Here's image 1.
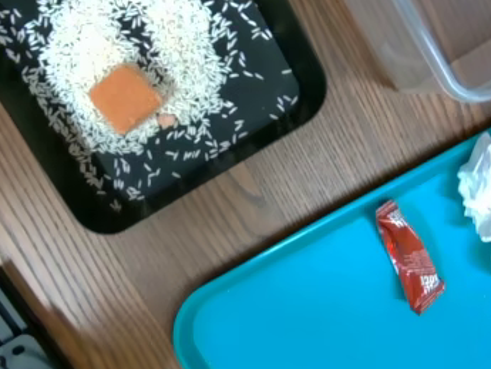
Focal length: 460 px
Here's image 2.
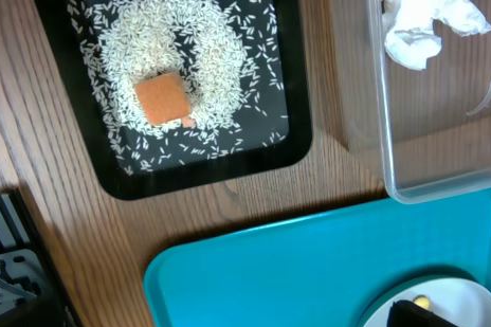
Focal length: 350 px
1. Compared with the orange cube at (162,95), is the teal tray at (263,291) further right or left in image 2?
Right
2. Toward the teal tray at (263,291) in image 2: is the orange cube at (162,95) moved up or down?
Down
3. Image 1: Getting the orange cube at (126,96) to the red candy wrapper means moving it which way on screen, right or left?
Right
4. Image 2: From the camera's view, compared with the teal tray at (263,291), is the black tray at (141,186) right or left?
Left
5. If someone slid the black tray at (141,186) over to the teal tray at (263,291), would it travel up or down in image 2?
Down
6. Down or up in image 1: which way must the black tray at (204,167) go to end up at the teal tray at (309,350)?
Down
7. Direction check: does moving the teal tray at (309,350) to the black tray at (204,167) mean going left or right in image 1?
Left
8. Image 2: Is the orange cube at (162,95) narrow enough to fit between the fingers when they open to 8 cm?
Yes
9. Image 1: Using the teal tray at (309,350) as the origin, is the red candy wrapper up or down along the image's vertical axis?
Up
